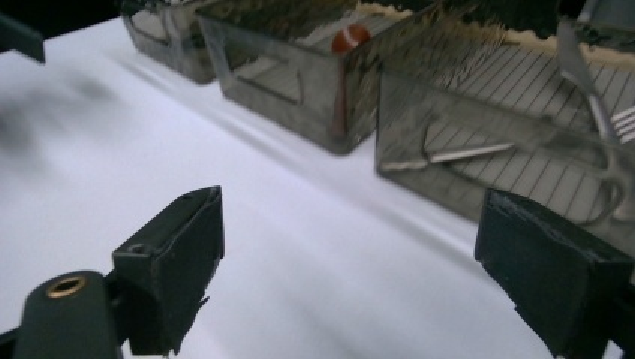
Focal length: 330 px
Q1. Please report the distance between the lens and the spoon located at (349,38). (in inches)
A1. 13.0in

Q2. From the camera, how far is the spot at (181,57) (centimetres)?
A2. 31.8cm

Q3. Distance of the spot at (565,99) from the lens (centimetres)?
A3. 26.5cm

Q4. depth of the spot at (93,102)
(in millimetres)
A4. 323mm

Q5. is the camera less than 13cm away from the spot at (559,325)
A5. yes

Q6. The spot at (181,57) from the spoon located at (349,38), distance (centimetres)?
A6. 16.8cm

